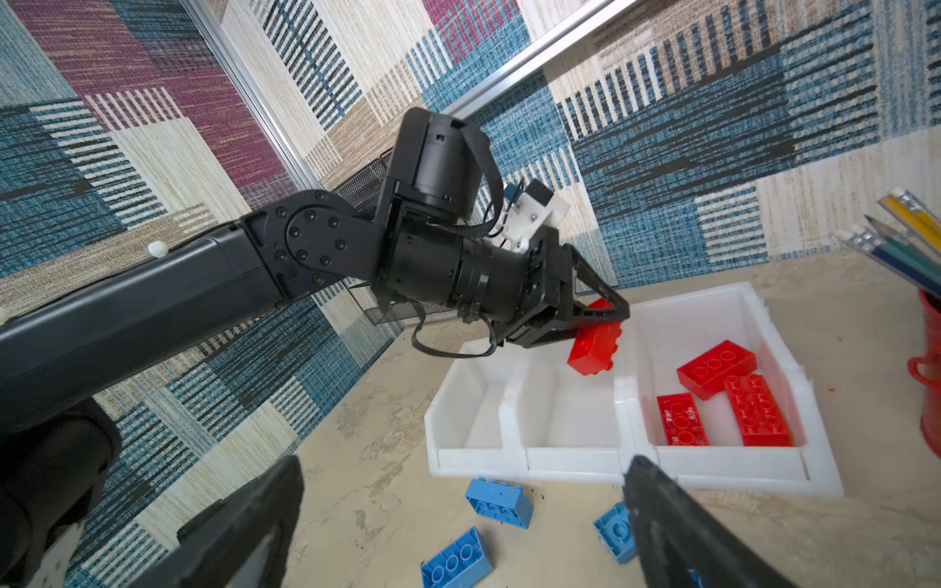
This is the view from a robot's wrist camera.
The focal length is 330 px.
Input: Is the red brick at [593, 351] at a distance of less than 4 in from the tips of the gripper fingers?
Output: No
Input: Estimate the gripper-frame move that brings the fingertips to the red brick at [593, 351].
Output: 4.3 in to the right; 3.2 in down; 6.4 in forward
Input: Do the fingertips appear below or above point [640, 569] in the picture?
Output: Above
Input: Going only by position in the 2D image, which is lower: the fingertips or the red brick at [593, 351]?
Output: The fingertips
